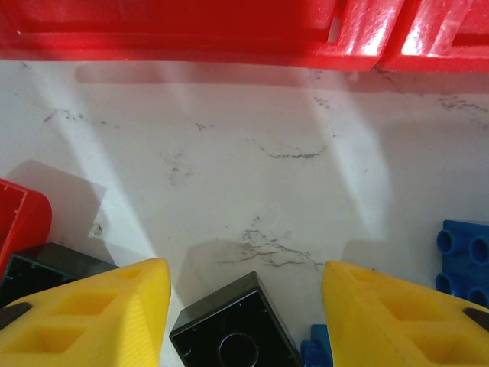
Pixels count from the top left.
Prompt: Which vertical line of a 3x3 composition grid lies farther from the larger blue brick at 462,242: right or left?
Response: Left

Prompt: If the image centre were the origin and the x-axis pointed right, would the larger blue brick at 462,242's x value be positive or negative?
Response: Positive

